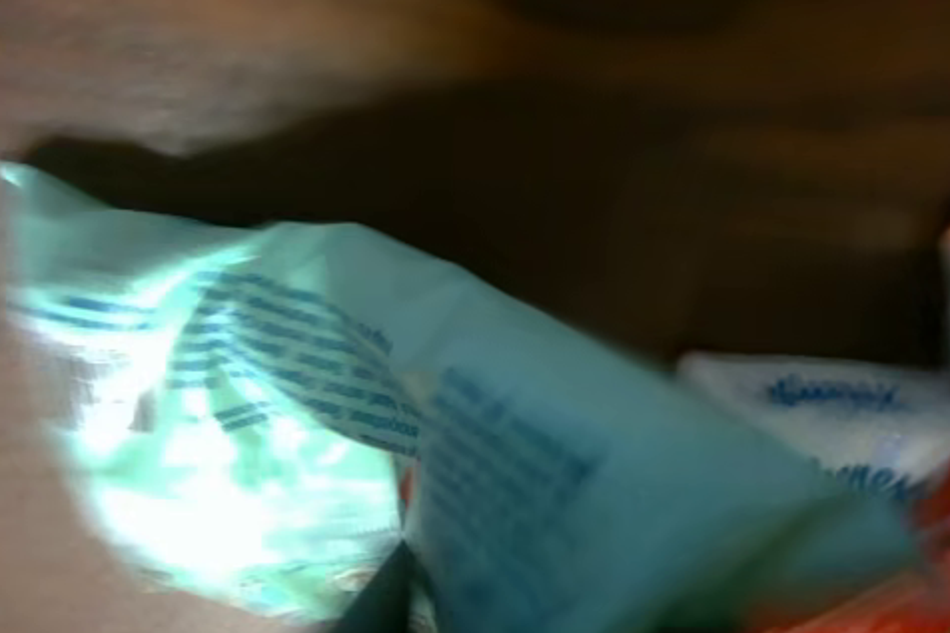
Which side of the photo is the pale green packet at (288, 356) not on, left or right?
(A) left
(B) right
(B) right
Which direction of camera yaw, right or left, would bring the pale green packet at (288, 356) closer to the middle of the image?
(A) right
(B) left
(B) left
